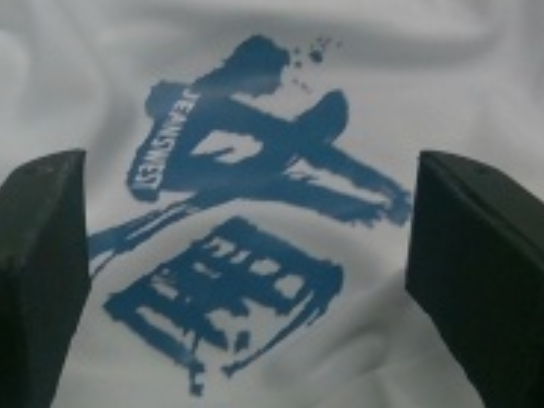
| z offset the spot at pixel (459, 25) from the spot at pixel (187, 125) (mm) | 25 |
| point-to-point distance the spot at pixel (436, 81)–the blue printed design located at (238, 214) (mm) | 63 |
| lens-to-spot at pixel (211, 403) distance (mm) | 96 |
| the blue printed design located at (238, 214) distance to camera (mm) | 113 |
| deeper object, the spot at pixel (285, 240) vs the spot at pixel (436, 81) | spot at pixel (436, 81) |
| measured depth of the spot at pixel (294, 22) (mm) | 153 |
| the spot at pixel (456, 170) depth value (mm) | 96 |
